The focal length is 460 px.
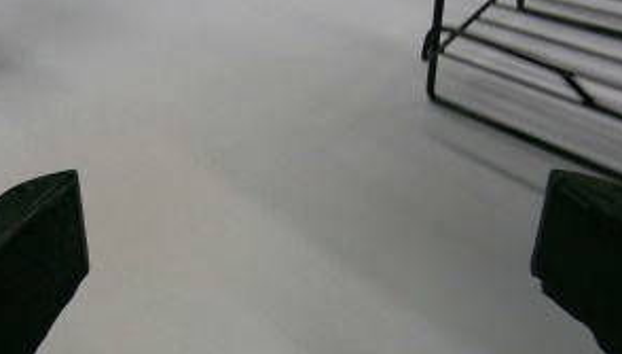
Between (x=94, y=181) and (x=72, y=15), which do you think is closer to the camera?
(x=94, y=181)

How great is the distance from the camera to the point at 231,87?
0.926ft

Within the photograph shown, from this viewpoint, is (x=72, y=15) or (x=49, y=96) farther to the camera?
(x=72, y=15)

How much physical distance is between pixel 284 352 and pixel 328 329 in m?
0.019

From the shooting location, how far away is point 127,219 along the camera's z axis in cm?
22.4

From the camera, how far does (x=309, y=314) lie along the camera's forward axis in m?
0.187

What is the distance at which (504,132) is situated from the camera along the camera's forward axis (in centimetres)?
24.1

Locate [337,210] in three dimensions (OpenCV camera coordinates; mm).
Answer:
(12, 16, 218)

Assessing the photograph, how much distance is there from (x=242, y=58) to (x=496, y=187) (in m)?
0.175

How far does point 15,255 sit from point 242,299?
0.134 m

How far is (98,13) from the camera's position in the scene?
1.184 ft

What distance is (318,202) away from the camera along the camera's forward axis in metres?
0.222

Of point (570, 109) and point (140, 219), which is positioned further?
point (570, 109)

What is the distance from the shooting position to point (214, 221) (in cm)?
22.0

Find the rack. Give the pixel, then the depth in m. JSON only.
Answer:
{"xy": [559, 58], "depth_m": 0.274}

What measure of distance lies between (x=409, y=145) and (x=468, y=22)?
0.266ft

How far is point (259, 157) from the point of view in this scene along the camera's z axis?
243mm

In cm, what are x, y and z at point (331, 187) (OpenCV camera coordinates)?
(0.9, 0.5, 22.8)
